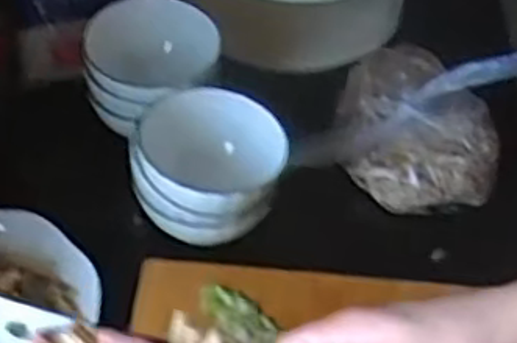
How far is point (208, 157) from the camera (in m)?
0.66
